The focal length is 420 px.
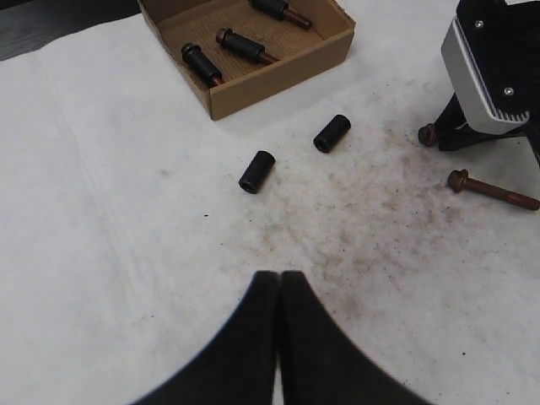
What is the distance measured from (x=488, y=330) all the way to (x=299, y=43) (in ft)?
1.008

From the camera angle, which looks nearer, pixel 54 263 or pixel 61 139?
pixel 54 263

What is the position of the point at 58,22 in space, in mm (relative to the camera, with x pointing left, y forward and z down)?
(219, 435, -167)

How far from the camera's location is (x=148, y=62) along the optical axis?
411 mm

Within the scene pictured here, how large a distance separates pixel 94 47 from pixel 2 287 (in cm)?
24.0

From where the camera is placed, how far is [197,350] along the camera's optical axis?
11.28 inches

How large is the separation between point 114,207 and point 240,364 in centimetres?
29.0

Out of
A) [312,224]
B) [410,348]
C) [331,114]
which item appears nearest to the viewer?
[410,348]

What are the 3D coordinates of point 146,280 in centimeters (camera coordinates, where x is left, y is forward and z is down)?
(9.1, 30.8, 7.1)

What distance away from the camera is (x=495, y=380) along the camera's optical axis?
0.285 meters

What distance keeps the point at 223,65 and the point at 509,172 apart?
0.915 feet

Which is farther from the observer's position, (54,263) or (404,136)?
(404,136)

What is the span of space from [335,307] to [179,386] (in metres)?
0.255

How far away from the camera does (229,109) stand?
376 mm

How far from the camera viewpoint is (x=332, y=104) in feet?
1.295

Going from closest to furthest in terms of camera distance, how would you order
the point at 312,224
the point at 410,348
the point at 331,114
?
1. the point at 410,348
2. the point at 312,224
3. the point at 331,114

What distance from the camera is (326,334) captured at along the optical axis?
83 millimetres

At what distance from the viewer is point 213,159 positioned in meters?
0.361

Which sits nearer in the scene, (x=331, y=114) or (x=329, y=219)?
(x=329, y=219)

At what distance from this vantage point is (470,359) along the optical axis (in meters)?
0.291

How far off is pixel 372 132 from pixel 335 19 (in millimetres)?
120

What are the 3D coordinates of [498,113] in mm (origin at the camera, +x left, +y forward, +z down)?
(-126, 233, -39)

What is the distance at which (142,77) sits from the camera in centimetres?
40.2
